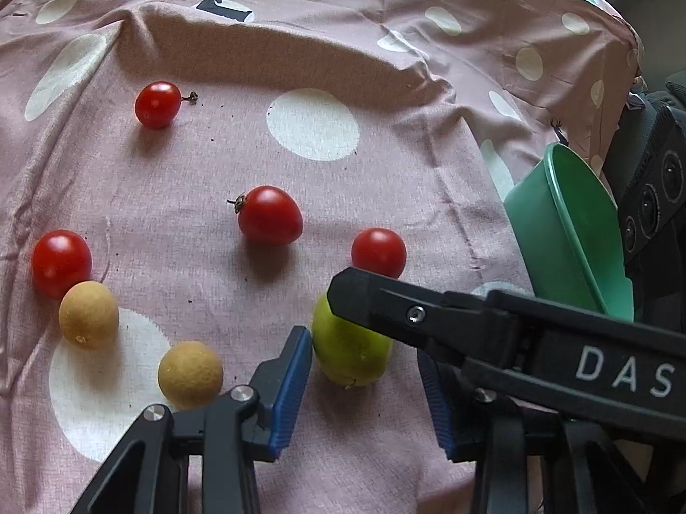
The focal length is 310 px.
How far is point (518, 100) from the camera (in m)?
0.432
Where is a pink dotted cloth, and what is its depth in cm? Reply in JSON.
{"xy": [389, 78], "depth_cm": 21.4}
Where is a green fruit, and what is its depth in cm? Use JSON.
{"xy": [353, 354], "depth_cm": 10.7}
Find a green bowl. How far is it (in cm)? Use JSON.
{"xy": [562, 211], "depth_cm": 15.2}
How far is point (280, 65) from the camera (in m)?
0.179
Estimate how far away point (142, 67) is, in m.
0.125
